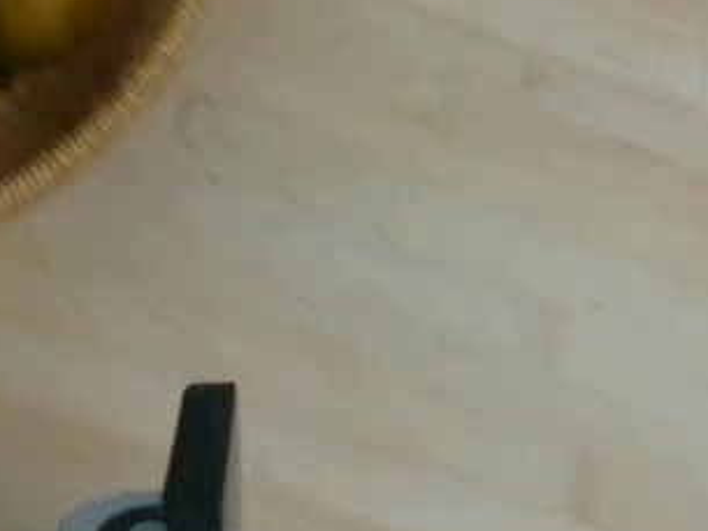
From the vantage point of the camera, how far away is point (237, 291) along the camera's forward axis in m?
0.48

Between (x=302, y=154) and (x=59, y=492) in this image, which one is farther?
(x=302, y=154)

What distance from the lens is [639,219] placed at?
52.6 centimetres

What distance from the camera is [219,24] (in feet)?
1.67

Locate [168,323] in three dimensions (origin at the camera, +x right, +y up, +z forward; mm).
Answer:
(-62, -19, 467)

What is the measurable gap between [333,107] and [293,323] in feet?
0.28

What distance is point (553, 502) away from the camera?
0.48 metres

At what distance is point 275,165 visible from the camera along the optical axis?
49.6cm

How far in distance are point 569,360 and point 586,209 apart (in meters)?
0.06

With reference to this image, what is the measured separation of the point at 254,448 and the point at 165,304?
5.7cm

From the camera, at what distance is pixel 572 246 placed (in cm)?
51.6

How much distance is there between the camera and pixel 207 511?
0.473 ft

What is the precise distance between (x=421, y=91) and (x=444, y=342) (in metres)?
0.10

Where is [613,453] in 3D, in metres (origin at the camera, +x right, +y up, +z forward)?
(0.090, -0.066, 0.493)

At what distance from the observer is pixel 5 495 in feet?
1.43

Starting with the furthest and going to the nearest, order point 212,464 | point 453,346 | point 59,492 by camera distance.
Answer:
point 453,346 > point 59,492 > point 212,464

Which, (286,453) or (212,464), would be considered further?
(286,453)

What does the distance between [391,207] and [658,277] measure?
10.3cm

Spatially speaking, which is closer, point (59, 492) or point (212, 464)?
point (212, 464)

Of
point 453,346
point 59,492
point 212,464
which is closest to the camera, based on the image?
point 212,464

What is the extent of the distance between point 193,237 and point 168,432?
0.07 metres

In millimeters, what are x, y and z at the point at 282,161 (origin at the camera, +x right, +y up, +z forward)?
(-26, 37, 497)

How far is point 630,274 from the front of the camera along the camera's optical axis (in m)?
0.52
